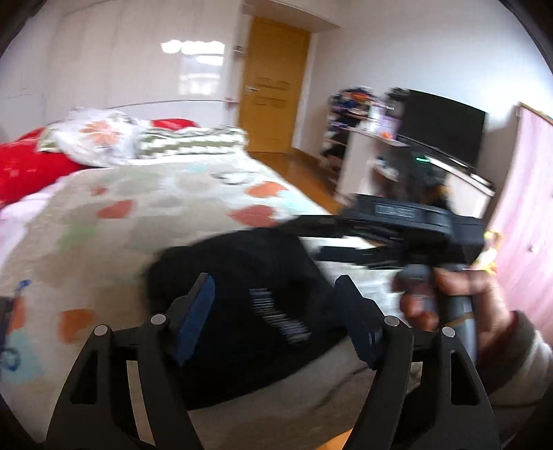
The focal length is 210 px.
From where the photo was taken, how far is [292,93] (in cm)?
276.8

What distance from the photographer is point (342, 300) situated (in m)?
0.100

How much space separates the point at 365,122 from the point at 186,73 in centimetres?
181.3

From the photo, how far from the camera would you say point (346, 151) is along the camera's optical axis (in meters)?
2.003

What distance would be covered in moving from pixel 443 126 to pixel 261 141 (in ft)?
8.104

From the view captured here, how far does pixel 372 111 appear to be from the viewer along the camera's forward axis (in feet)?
5.237

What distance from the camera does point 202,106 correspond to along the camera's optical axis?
1857 millimetres

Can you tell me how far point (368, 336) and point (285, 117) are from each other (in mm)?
3353

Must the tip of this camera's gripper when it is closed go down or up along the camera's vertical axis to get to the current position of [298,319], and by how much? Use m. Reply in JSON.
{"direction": "down", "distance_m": 0.055}

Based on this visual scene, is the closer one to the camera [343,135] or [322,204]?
[322,204]

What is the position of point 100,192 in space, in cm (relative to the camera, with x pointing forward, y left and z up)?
(41.1, 44.8, 8.8)

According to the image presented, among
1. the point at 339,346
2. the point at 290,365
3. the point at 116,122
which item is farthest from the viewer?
the point at 116,122

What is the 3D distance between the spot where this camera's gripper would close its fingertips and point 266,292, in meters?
0.083

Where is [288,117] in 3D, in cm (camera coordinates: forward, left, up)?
(298.1, -22.9, 166.5)

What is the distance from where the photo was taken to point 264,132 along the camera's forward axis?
116.06 inches

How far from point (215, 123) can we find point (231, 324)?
227.6 centimetres

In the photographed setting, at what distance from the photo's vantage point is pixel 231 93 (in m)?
2.415

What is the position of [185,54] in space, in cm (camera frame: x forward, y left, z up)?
(144.7, 87.3, 168.9)

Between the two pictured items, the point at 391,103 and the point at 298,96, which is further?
the point at 298,96

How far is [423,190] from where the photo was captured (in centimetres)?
14.7

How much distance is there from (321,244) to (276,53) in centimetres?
315.3

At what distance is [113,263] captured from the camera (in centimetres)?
24.7

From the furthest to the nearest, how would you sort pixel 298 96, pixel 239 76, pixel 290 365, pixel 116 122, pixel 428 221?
pixel 298 96 → pixel 239 76 → pixel 116 122 → pixel 290 365 → pixel 428 221

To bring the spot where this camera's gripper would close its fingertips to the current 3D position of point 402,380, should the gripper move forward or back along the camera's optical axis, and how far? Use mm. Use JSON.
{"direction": "back", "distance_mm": 88}

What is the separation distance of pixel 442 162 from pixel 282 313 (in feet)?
5.423

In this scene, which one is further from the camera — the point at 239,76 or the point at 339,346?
the point at 239,76

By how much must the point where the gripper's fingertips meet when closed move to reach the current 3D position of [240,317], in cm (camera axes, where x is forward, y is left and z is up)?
(4.8, 3.0, -4.8)
